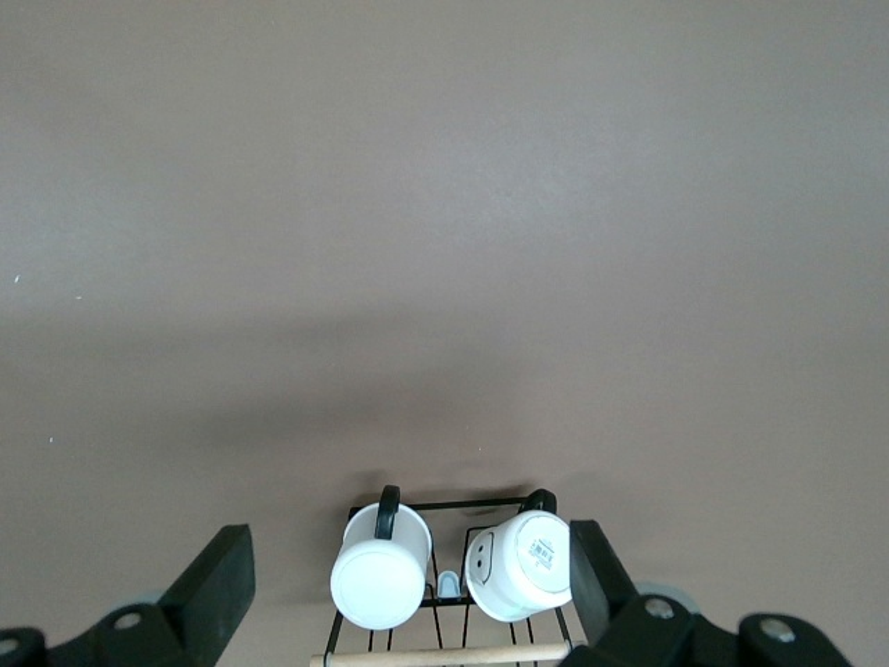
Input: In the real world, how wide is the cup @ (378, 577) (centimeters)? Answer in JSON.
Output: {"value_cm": 8.3}
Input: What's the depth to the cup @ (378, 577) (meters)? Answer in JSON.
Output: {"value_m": 0.484}
